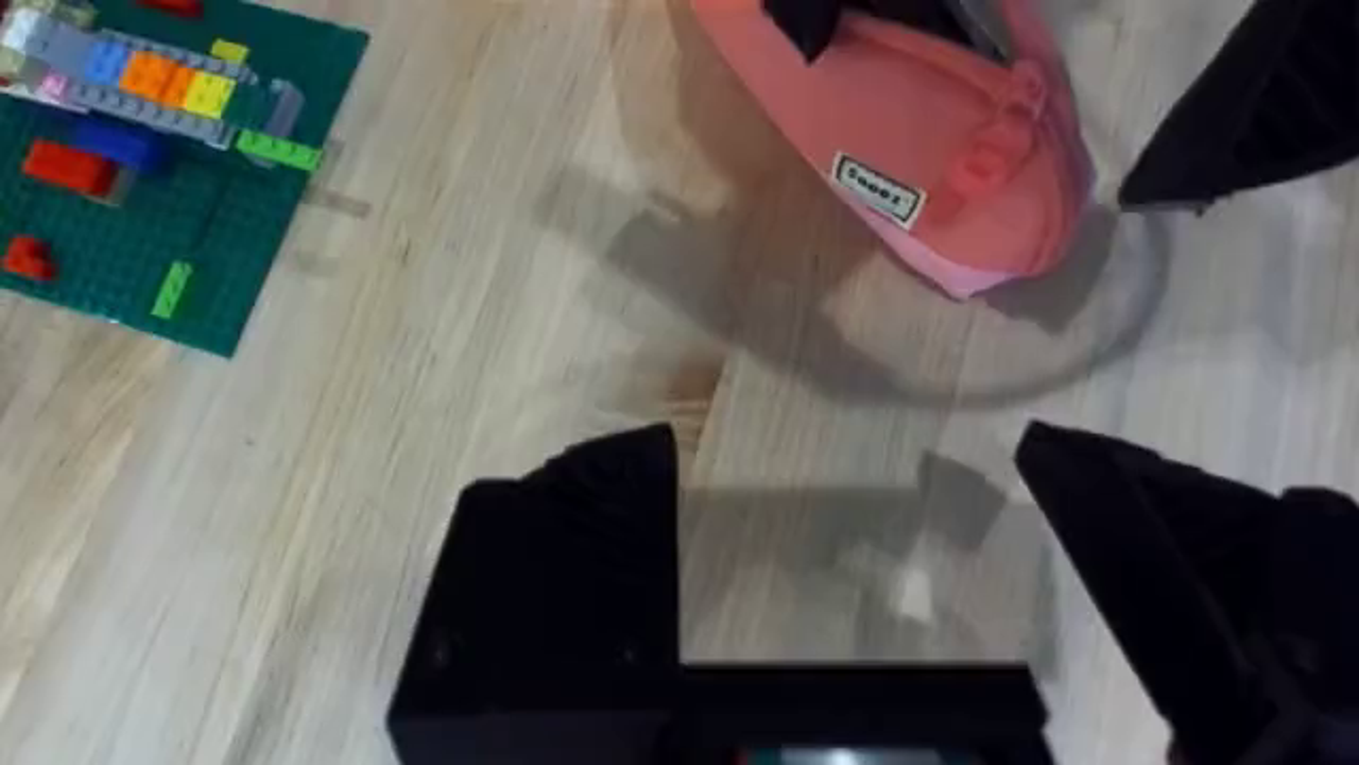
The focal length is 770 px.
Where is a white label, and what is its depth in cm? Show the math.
Pixel: (899, 200)
Endpoints: (833, 172), (918, 212)
Span in the image = √((918 - 833)² + (212 - 172)²) = 94 px
Real span ≈ 3.5 cm
Depth = focal length × real span / span in the image = 770 × 3.5 / 94 = 28.7 cm
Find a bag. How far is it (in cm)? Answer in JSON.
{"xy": [937, 130], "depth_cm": 25.8}
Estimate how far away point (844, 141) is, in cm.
28.7
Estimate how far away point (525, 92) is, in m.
0.347
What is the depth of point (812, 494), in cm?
30.4
